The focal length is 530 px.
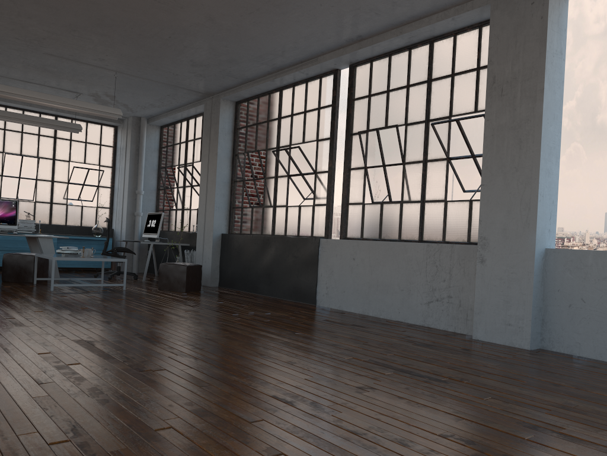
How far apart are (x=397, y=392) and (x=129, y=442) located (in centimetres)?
151

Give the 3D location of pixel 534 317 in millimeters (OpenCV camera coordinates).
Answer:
(2003, 647, 4558)

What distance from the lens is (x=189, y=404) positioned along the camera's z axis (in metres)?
2.53

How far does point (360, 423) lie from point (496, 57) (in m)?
3.88

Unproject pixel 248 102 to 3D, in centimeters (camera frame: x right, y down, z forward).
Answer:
(-91, -233, 876)

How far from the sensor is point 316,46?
21.5ft

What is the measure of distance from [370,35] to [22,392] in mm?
5189

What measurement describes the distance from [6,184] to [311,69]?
6891 mm

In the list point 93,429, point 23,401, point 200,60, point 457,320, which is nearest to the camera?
point 93,429

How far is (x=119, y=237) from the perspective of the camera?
11.2 meters

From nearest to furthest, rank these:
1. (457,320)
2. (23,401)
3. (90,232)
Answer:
(23,401) < (457,320) < (90,232)

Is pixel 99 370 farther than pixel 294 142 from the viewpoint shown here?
No

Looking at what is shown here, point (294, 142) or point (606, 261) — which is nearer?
point (606, 261)

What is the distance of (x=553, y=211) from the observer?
472 centimetres

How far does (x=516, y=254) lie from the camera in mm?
4657

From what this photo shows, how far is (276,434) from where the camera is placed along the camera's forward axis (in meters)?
2.21

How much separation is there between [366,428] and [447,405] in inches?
25.4

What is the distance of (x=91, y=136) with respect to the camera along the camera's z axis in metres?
11.3

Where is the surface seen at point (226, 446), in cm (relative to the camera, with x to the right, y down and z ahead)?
(-30, 79, 204)

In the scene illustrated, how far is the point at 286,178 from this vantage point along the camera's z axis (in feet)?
25.8

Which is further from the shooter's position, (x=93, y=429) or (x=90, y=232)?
(x=90, y=232)

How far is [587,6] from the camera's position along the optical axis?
30843mm

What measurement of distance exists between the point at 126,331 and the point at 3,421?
7.14 feet
